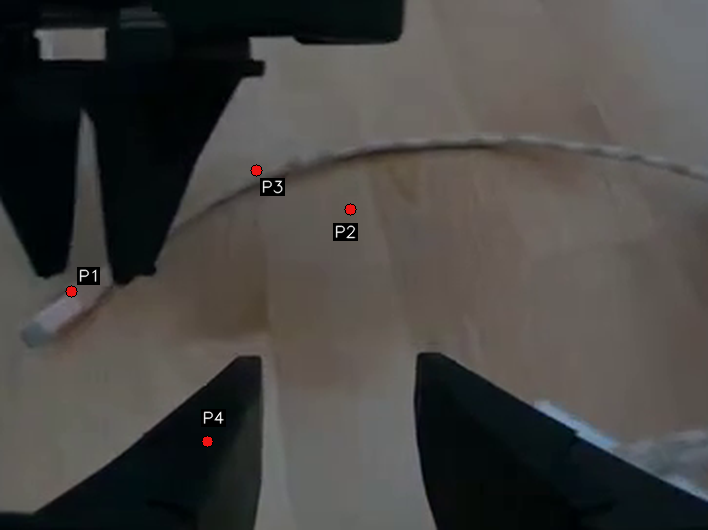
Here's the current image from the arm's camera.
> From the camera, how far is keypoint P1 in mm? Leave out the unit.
210
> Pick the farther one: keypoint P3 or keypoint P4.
keypoint P3
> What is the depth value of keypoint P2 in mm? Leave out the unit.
224
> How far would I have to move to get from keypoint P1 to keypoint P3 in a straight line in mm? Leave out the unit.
80
